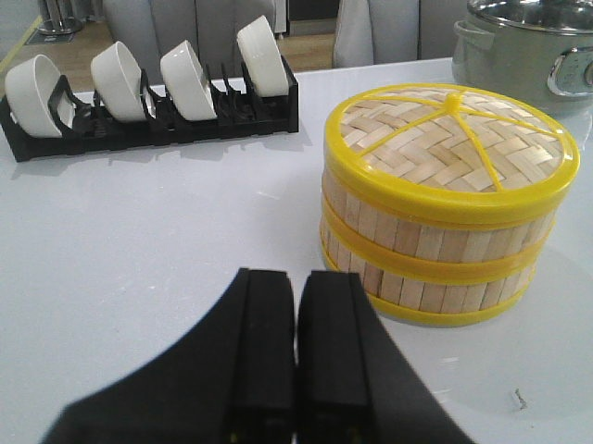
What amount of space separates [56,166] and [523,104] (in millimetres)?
580

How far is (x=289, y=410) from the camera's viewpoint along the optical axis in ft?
0.23

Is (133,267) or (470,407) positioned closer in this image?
(470,407)

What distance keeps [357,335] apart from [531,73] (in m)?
0.71

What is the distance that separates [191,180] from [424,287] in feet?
1.12

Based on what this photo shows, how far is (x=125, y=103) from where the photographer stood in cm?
62.9

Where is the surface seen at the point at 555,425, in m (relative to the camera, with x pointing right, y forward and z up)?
(0.193, 0.342, -0.167)

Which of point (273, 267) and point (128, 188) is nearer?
point (273, 267)

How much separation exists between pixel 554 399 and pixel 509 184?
17.3 cm

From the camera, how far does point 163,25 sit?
140.8 centimetres

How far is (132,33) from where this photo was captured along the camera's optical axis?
1.34 metres

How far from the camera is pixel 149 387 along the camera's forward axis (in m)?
0.07

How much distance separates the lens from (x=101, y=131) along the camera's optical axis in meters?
0.66

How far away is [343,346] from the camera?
0.09 m

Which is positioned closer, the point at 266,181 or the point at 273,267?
the point at 273,267

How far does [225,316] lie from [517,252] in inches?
13.65

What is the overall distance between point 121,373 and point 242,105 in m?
0.46

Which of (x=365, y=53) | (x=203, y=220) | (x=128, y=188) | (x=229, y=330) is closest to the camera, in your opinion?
(x=229, y=330)

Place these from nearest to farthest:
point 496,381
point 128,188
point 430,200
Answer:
point 430,200, point 496,381, point 128,188

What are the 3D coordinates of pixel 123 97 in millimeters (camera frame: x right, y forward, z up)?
(-237, 624, 142)

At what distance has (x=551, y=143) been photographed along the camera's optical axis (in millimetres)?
393

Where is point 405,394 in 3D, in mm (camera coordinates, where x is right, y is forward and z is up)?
(17, 73, -31)

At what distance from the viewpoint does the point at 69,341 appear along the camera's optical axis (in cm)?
40.1
